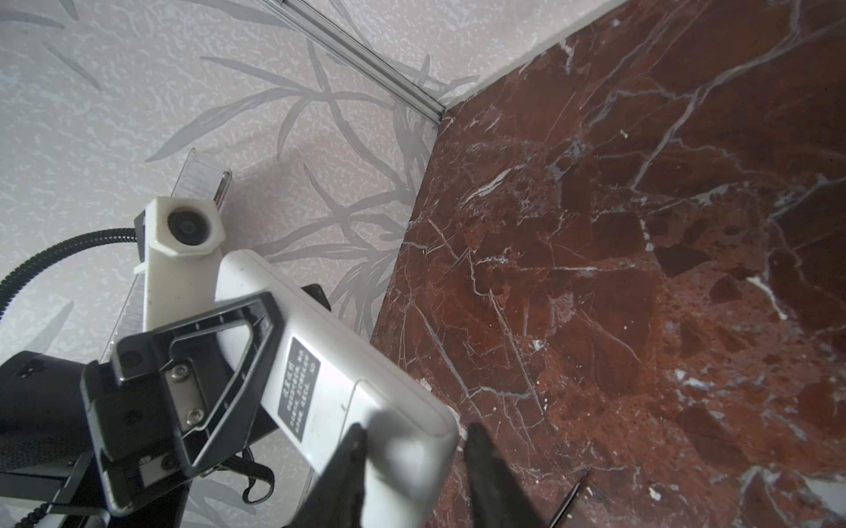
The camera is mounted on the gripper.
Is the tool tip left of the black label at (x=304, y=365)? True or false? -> False.
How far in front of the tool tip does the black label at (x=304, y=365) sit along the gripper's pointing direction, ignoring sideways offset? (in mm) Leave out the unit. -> 23
